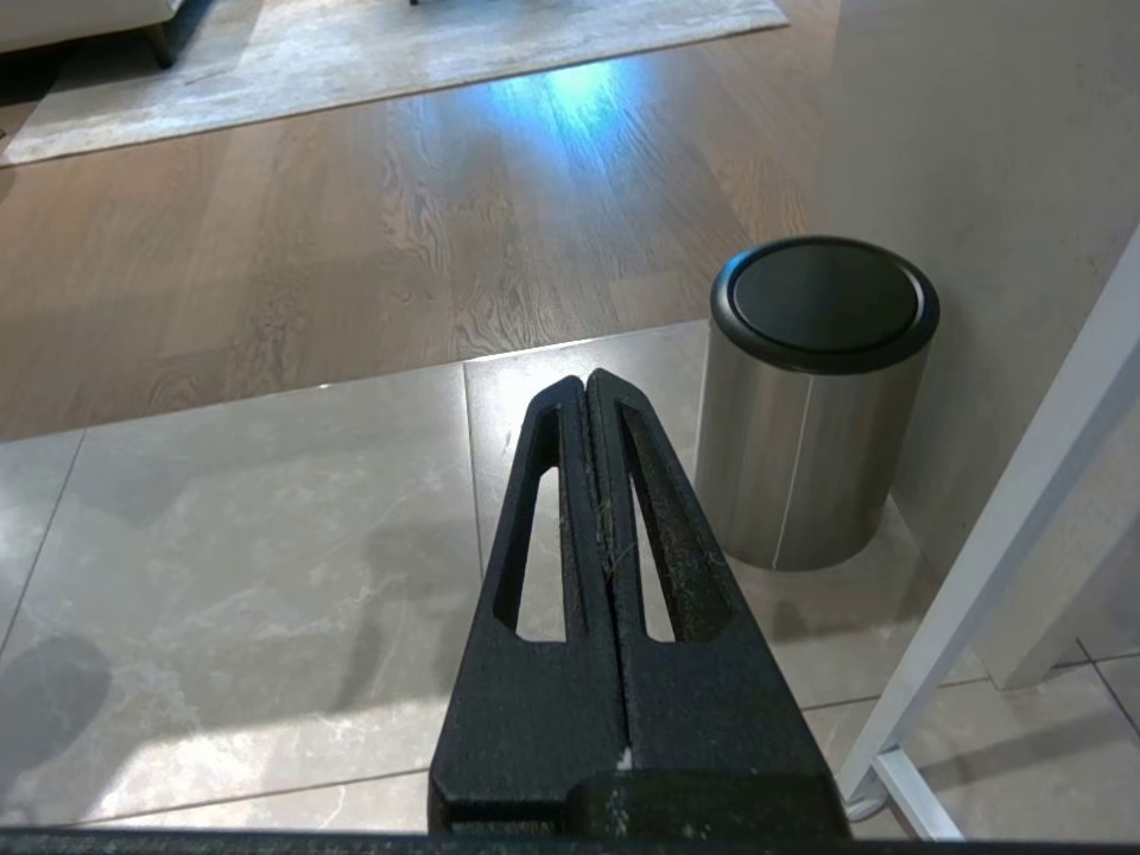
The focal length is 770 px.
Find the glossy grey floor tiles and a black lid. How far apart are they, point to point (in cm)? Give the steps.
Glossy grey floor tiles: at (236, 558), depth ~ 94.6 cm
Black lid: at (827, 302), depth ~ 70.0 cm
Difference across the image ~ 69.3 cm
Depth difference = 94.6 - 70.0 = 24.6 cm
Straight-line distance = sqrt(difference across the image**2 + depth difference**2) = sqrt(69.3**2 + 24.6**2) = 73.5 cm
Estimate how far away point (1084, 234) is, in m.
0.532
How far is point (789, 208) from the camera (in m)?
1.274
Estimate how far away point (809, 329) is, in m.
0.679
